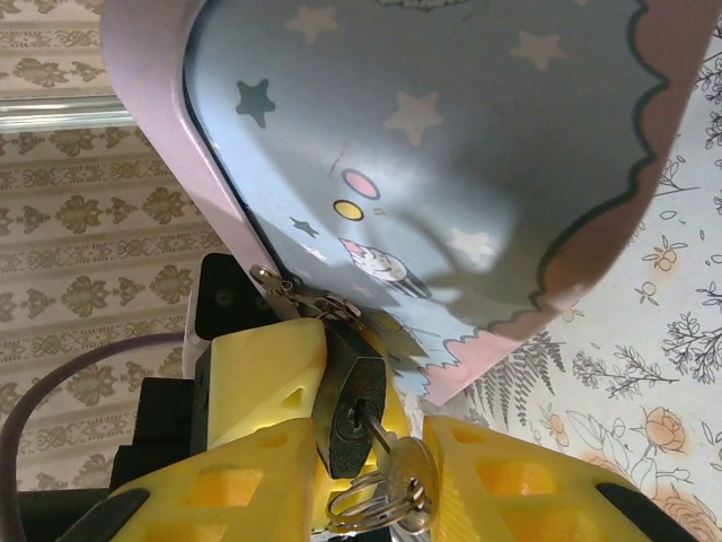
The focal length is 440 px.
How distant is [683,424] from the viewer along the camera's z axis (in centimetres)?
16.9

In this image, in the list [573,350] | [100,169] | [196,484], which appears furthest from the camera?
[100,169]

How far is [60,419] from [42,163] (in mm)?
424

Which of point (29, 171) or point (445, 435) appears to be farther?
point (29, 171)

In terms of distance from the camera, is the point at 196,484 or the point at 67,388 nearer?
the point at 196,484

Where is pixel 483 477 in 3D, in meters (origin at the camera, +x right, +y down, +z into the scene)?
(0.019, 0.033, 0.070)

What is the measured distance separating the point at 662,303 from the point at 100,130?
0.877m

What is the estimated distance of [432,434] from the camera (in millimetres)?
82

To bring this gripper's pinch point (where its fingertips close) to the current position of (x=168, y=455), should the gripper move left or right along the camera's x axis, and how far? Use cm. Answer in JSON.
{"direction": "left", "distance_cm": 7.8}

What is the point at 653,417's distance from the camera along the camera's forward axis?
0.181 meters

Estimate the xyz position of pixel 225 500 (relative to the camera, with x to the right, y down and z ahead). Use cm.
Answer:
(-2.3, 3.9, 7.3)

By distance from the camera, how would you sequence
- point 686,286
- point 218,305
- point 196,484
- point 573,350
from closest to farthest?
point 196,484, point 686,286, point 218,305, point 573,350

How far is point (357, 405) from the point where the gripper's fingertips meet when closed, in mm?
15

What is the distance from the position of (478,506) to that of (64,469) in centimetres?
79.8

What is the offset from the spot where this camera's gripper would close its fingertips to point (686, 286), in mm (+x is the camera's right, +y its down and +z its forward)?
(117, -30, 65)

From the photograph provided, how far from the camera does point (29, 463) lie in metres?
0.647

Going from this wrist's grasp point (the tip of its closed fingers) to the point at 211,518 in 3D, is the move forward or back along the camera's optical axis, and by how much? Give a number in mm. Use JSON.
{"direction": "back", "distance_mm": 35}

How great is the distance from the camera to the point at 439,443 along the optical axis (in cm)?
7.7

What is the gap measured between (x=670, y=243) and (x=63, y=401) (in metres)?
0.797

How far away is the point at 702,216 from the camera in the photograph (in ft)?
0.492

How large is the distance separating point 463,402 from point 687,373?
0.706 ft

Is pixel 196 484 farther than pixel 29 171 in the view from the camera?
No

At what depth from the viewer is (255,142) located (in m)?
0.072

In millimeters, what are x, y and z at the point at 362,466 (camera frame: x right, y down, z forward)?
(0, 49, 109)

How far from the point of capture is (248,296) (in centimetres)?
20.0

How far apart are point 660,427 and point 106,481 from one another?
745 millimetres

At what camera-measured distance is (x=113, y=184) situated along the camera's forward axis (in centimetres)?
75.7
